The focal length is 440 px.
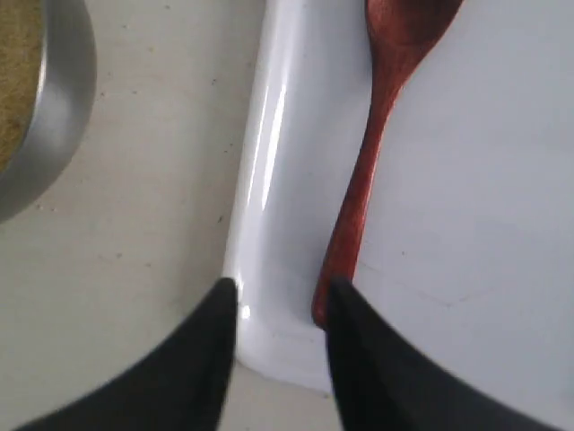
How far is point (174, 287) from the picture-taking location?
22.2 cm

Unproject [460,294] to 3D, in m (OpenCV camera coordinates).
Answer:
(0.079, 0.044, 0.202)

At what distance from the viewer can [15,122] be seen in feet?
0.54

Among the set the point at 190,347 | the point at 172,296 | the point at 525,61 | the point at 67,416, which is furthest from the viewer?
the point at 172,296

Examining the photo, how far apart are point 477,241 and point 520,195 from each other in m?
0.03

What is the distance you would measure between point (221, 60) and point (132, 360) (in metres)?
0.16

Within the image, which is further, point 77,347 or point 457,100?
point 77,347

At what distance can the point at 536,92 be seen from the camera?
19.7 cm

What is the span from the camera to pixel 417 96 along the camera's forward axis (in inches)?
8.05

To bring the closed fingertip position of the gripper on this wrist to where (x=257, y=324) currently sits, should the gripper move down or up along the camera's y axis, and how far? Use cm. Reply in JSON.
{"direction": "down", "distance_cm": 3.0}

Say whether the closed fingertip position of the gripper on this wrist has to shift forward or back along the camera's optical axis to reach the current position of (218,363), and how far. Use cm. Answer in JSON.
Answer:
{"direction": "back", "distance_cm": 2.9}

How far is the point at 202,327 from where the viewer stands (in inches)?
3.55

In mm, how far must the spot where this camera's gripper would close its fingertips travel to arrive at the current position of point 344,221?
93

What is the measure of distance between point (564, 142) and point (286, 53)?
13.1 cm

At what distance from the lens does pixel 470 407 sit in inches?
2.59

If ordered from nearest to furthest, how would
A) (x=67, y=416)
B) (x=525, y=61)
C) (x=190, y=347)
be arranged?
(x=67, y=416) < (x=190, y=347) < (x=525, y=61)

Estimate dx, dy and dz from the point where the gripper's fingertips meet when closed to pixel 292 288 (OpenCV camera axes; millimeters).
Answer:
(4, 12, 92)

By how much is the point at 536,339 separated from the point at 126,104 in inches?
8.78

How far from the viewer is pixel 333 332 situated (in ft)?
0.36

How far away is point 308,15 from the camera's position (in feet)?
0.69

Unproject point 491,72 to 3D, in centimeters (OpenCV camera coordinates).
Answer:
(9.2, -5.6, 20.0)

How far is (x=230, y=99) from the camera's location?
218mm

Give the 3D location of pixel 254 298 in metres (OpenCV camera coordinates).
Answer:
(-0.015, 0.049, 0.213)

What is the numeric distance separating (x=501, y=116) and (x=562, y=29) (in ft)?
0.15

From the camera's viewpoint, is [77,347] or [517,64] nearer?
[517,64]

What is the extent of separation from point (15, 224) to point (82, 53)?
0.380 ft
